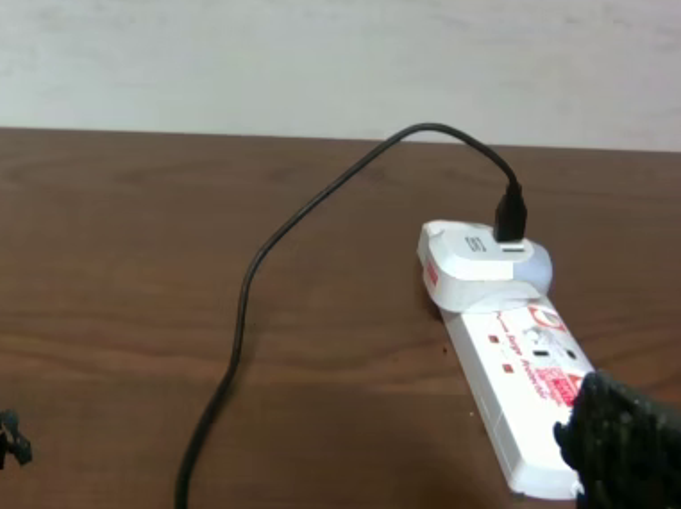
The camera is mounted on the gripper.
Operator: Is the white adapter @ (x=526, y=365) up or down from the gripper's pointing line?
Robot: Down.
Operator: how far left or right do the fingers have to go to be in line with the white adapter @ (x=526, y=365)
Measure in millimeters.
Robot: Right 139mm.
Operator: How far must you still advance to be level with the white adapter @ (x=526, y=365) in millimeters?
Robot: About 179mm.
